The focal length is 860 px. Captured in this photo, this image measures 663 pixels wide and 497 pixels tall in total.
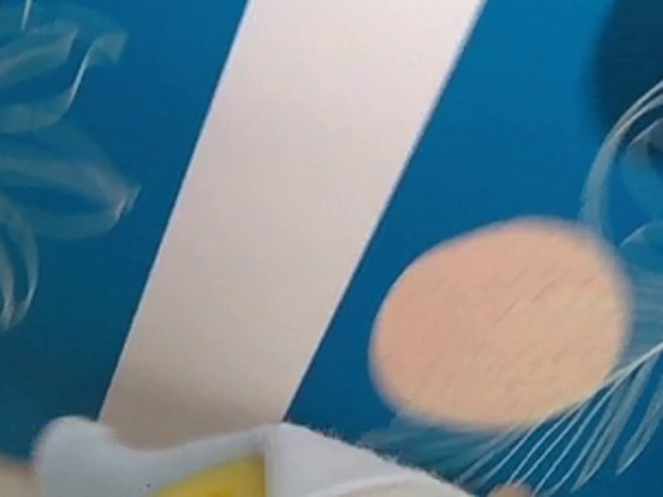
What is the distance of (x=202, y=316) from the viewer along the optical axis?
0.569m

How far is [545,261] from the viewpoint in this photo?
568 millimetres

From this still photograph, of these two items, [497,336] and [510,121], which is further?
[497,336]

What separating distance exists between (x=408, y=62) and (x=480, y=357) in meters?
0.219

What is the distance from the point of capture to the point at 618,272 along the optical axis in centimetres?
57.6

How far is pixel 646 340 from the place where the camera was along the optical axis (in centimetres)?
60.5

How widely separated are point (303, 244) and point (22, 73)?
0.199 meters

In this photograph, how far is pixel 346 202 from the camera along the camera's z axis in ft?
1.753

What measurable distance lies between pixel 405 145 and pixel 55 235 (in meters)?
0.224

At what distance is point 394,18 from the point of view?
479 millimetres

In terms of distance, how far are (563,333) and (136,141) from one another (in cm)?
31.1

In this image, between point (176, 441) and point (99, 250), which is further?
point (176, 441)

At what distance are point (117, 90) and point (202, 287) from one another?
0.142 m

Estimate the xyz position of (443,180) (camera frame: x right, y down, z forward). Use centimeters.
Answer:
(6.7, -4.2, 53.3)

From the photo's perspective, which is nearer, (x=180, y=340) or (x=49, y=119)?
(x=49, y=119)

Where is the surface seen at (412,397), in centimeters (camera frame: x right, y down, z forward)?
(5.5, 10.3, 61.5)

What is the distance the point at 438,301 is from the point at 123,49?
0.848ft

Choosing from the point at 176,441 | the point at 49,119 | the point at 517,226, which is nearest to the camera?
the point at 49,119

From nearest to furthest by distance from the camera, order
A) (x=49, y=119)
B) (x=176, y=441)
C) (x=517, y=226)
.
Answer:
(x=49, y=119), (x=517, y=226), (x=176, y=441)

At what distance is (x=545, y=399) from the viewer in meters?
0.626

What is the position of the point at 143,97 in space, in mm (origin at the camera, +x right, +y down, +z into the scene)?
(-110, -88, 490)

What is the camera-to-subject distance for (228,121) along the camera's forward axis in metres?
0.502

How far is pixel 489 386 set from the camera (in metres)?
0.615
